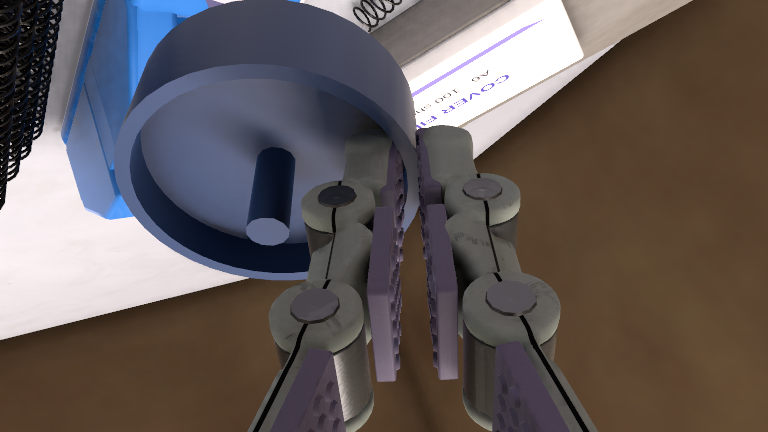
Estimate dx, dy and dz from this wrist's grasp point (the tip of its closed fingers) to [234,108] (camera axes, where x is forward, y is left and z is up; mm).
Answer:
(5, 42, 23)

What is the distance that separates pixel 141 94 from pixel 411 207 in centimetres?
6.9

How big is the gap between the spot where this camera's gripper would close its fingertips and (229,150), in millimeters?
50

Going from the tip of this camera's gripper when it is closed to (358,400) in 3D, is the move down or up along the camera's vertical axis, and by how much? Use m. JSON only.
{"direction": "down", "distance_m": 0.033}

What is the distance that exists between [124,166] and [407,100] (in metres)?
0.069

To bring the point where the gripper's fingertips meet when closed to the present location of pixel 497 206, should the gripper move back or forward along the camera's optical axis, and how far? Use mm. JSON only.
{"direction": "back", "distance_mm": 25}

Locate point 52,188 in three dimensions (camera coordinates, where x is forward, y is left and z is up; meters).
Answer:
(0.400, 0.218, 0.018)

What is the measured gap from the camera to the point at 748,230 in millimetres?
487

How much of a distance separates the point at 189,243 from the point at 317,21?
70mm

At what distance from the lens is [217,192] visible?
165 millimetres

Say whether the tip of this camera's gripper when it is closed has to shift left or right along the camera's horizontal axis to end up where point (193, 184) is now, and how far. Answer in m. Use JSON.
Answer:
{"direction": "left", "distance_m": 0.057}

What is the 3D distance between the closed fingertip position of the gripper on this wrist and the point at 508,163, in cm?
56.3

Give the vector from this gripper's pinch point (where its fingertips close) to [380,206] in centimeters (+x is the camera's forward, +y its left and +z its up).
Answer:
(-1.2, 0.7, -0.1)

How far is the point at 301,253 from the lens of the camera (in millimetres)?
180

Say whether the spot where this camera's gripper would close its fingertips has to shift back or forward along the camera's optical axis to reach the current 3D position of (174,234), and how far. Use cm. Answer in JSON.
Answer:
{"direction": "forward", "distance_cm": 2.4}

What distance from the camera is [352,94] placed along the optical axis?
0.424ft

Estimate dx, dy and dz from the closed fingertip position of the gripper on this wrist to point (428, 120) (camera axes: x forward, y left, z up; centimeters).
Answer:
(27.3, -2.4, 6.2)

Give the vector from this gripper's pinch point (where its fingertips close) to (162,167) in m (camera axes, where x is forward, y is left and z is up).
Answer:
(0.018, 0.064, 0.010)

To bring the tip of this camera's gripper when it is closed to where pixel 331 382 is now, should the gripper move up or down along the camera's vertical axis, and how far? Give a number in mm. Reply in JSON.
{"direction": "down", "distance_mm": 27}

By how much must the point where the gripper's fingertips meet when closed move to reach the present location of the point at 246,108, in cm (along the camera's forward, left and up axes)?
(0.5, 3.9, 2.3)
